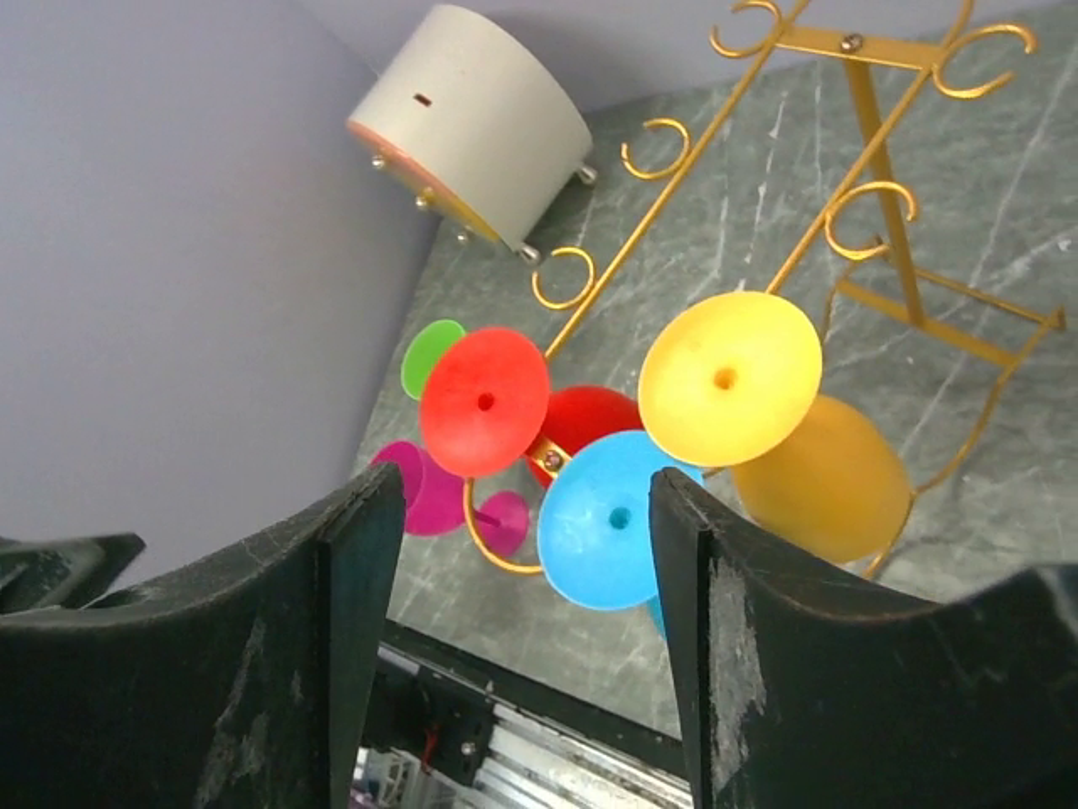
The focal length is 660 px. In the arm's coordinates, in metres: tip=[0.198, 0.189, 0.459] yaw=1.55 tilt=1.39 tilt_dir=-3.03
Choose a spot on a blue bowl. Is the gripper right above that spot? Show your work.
Blue bowl: pixel (593, 538)
Spot straight below the gripper: (898, 650)
Gap right in the image ~ -0.054 m
Gap up in the image ~ 0.019 m
Image right, in the arm's axes = (cos(yaw), sin(yaw)) = (cos(1.55), sin(1.55)) = (0.021, 1.000)
Image up, in the arm's axes = (-sin(yaw), cos(yaw)) = (-1.000, 0.021)
Move = gap right * image right + gap up * image up = -0.054 * (0.021, 1.000) + 0.019 * (-1.000, 0.021) = (-0.020, -0.054) m
New position = tip + move = (0.198, 0.189) + (-0.020, -0.054) = (0.178, 0.135) m
Distance to move = sqrt((-0.020)**2 + (-0.054)**2) = 0.058 m
Lined up (within 0.02 m)? 0.058 >= 0.02, so no
